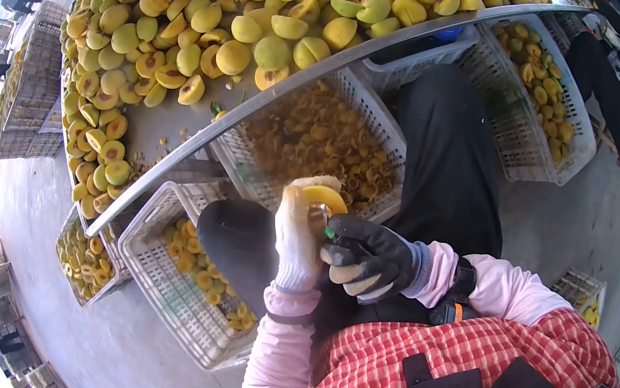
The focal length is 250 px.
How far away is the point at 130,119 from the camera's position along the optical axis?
0.44 meters

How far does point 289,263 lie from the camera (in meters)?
0.28

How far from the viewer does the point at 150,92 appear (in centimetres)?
37.4

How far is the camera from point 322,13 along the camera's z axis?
0.33 meters

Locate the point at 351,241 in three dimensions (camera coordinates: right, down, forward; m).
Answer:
(0.045, 0.050, 0.263)

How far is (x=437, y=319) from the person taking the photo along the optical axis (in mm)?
244

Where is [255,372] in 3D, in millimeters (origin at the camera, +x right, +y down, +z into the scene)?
(-73, 248, 279)

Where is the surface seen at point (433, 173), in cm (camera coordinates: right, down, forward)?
(17.5, -3.0, 32.3)

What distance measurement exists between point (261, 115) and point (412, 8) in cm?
55.8

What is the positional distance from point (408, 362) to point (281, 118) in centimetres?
70.6

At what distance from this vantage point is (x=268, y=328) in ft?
0.97

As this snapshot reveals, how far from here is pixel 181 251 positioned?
31.18 inches

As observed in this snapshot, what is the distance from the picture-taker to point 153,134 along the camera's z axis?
0.42 m

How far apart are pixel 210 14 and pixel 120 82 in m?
0.23

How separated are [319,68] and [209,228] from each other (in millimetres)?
350

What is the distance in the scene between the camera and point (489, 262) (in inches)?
10.53
